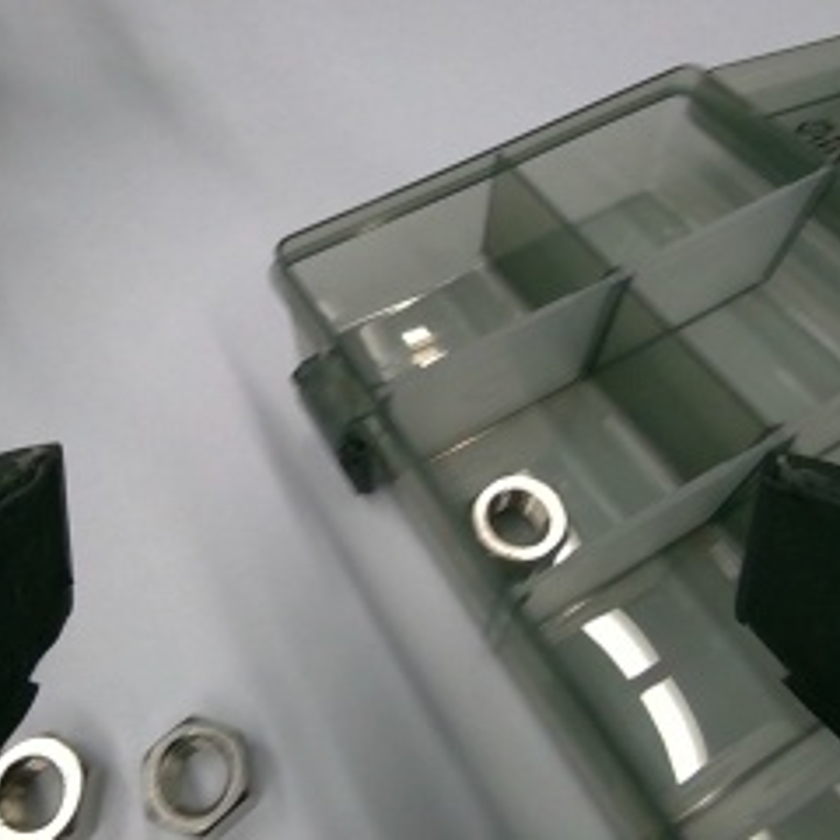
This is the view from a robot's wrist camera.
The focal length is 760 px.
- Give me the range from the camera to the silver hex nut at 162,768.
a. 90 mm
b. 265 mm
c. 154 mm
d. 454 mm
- c
